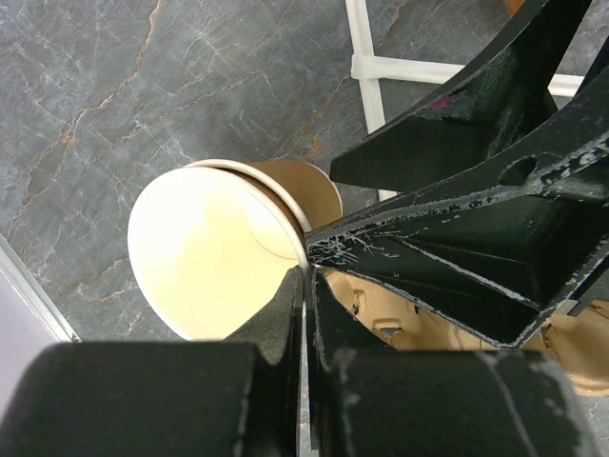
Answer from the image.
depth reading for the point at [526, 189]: 88 mm.
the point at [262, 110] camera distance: 254 mm.
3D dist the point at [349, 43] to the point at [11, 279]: 335 mm.
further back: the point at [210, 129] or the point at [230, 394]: The point at [210, 129].
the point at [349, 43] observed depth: 236 mm.
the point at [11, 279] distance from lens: 318 mm.
